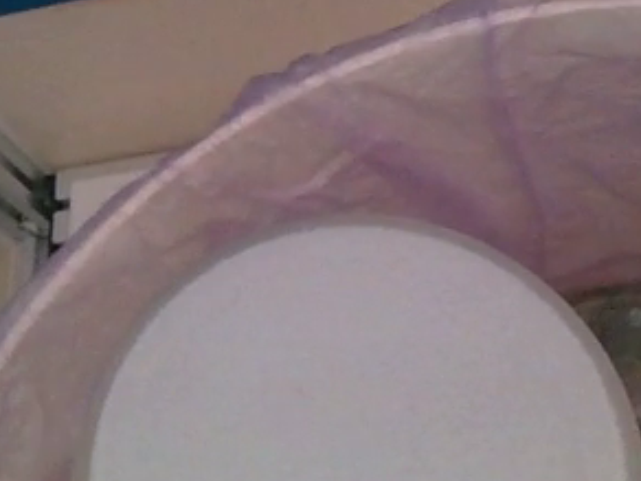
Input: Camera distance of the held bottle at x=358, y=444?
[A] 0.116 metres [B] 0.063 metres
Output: [B]
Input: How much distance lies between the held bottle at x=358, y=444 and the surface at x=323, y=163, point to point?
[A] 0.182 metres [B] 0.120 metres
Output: [B]
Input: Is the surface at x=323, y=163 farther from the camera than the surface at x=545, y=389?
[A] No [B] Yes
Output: [B]
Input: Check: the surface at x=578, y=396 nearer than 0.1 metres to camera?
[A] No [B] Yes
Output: [B]
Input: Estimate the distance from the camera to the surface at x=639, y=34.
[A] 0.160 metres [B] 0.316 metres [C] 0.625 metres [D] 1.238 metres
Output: [A]
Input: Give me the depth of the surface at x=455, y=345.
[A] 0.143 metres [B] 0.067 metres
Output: [B]
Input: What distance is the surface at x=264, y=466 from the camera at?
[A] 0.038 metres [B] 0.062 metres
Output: [B]
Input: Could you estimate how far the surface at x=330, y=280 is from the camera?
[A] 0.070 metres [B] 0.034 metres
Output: [A]
